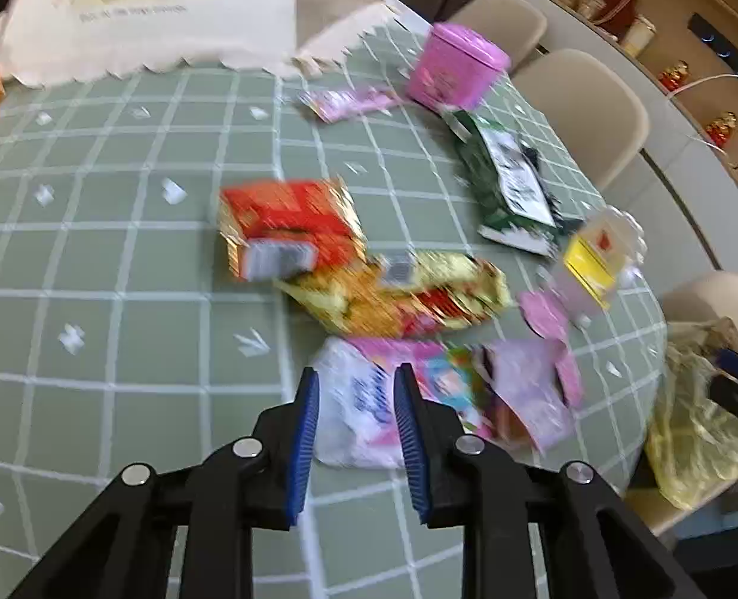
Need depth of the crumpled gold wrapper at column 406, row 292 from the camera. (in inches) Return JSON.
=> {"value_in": 7.9}
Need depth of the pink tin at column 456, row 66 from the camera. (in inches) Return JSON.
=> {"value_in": 11.6}
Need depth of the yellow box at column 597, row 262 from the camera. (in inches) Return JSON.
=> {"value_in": 11.0}
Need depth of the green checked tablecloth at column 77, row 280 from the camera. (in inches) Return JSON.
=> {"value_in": 6.1}
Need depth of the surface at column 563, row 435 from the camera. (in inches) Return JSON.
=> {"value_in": 8.5}
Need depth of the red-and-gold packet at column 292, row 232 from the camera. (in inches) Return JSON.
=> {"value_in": 7.0}
